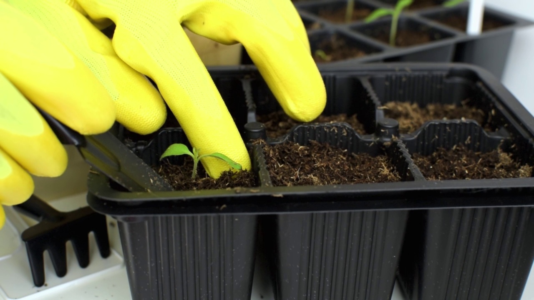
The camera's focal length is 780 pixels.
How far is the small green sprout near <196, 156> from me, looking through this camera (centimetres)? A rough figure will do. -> 31 centimetres
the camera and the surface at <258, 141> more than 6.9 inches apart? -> yes
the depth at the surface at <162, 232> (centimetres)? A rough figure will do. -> 29 centimetres
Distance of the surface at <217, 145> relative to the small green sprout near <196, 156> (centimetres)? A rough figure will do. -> 1 centimetre
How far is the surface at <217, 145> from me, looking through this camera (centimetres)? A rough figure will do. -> 31 centimetres
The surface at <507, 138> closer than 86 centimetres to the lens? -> yes
